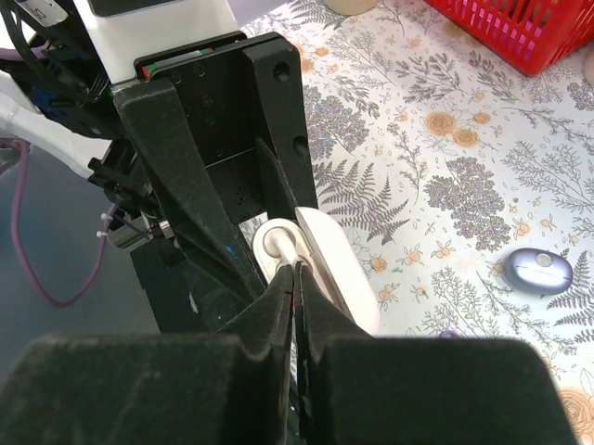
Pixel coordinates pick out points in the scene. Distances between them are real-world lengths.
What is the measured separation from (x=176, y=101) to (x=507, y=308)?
0.409m

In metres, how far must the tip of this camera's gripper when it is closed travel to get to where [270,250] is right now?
0.017

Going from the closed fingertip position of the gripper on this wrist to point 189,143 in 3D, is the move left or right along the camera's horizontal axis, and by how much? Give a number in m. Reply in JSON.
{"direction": "left", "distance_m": 0.041}

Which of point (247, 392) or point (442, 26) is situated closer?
point (247, 392)

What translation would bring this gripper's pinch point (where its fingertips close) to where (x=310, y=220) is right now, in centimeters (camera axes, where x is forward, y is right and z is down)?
(0.1, 0.7, -2.2)

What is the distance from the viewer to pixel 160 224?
519mm

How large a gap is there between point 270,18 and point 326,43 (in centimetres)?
13.2

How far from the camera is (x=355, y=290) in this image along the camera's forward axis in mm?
146

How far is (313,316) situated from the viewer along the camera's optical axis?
92 millimetres

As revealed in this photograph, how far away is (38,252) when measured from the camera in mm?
564

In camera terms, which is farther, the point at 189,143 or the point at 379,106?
the point at 379,106

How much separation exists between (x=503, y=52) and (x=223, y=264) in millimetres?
535

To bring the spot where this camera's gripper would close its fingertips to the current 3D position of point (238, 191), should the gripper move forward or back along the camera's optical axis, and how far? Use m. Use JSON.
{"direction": "forward", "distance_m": 0.051}

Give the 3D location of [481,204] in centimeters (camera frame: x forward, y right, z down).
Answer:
(45.1, 22.8, -2.8)

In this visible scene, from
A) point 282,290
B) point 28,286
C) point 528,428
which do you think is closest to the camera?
point 528,428

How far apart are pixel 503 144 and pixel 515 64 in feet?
0.412

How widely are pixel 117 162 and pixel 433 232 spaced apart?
1.258ft

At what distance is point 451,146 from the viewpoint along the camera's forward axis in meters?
0.488

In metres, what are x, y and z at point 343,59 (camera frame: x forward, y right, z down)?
(0.584, 0.075, -0.269)

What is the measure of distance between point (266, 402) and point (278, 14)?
729mm

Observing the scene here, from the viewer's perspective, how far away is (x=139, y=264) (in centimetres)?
51.8

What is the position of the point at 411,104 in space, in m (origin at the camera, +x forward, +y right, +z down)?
(0.526, 0.166, -0.177)

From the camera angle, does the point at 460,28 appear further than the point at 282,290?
Yes

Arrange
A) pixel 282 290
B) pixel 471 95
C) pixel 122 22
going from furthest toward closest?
pixel 471 95 → pixel 122 22 → pixel 282 290

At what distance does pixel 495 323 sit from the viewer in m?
0.399

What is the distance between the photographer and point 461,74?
52.8 centimetres

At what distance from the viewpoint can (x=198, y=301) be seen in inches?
18.87
